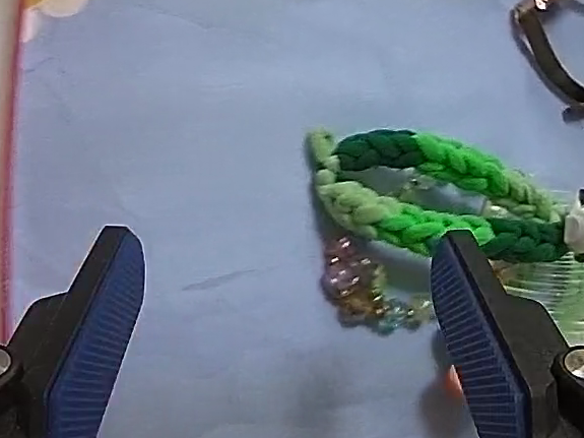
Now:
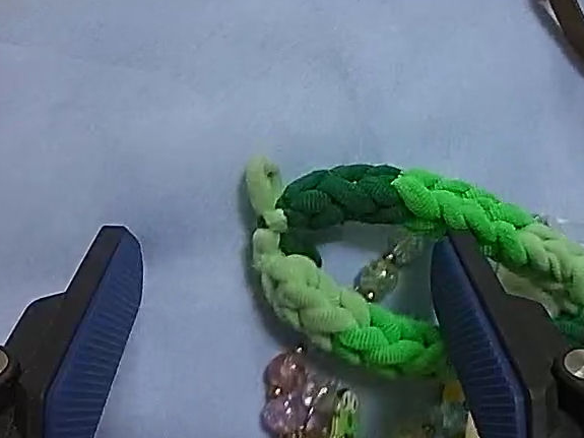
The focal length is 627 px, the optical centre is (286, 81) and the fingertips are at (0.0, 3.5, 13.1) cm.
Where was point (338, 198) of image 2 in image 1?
[375, 145]
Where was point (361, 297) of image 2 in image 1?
[395, 199]
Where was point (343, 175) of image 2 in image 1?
[379, 133]
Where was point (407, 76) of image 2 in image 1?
[427, 69]
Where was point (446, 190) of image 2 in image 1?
[449, 144]
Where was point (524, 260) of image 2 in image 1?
[507, 189]
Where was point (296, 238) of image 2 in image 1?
[346, 173]
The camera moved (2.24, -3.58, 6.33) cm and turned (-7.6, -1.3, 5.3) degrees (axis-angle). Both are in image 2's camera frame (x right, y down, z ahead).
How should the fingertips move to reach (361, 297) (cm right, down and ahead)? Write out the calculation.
Match in image 1: (395, 199)
Lens distortion: small
Without the rotation = (395, 199) rotated by (7.6, 1.3, -5.3) degrees = (415, 104)
Shift in y = 104 - 297 = -193 px
Pixels from centre = 104 - 81 = 23 px
Depth = (focal length * move down - pixels from centre * move ahead) / shift = (627 * (-3.58) - 23 * 6.33) / (-193) = (-2244.66 - 145.59) / (-193) = -2390.25 / (-193) = 12.4 cm
Right of the camera: about 1.5 cm
Down from the camera: about 4.5 cm
From the fingertips = (right, down, depth) - fingertips = (1.5, 4.5, 12.4) - (0.0, 3.5, 13.1) = (1.5, 1.0, -0.7) cm
Is that point where the fingertips would close? yes
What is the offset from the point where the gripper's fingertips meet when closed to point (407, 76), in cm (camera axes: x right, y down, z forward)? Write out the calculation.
Match in image 1: (427, 69)
Lens distortion: small
Without the rotation = (427, 69) rotated by (7.6, 1.3, -5.3) degrees = (438, -29)
Shift in y = -29 - 76 = -105 px
Pixels from centre = -29 - 81 = -110 px
Depth = (focal length * move down - pixels from centre * move ahead) / shift = (627 * (-3.58) - (-110) * 6.33) / (-105) = (-2244.66 - (-696.3)) / (-105) = -1548.36 / (-105) = 14.7 cm
Right of the camera = (x - centre x) * depth / focal length = (407 - 286) * 14.7 / 627 = 2.8 cm
Down from the camera = (y - centre y) * depth / focal length = (76 - 81) * 14.7 / 627 = -0.1 cm
From the fingertips = (right, down, depth) - fingertips = (2.8, -0.1, 14.7) - (0.0, 3.5, 13.1) = (2.8, -3.6, 1.6) cm
Is that point where the fingertips would close? no
